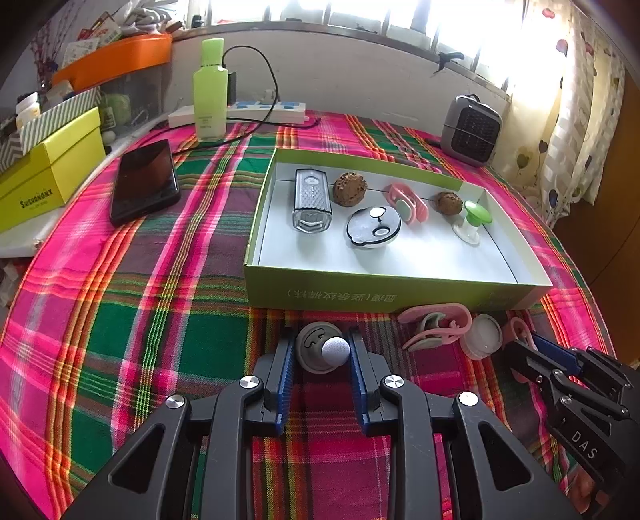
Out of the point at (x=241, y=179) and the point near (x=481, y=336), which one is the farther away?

the point at (x=241, y=179)

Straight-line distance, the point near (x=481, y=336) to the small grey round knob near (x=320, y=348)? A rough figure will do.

10 cm

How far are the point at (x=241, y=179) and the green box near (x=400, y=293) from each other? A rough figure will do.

18 cm

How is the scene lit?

Bright daylight from the window behind

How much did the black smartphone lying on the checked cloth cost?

The photo can't tell us what the phone cost.

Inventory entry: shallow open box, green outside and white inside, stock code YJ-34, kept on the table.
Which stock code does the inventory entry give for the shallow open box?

The entry gives the stock code YJ-34.

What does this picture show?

A gripper's black jaws reach over a table with a colourful plaid cloth, where a shallow green and white box holds small items such as walnuts, with a phone and other objects around it.

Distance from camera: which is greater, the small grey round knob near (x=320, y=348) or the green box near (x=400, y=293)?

the green box

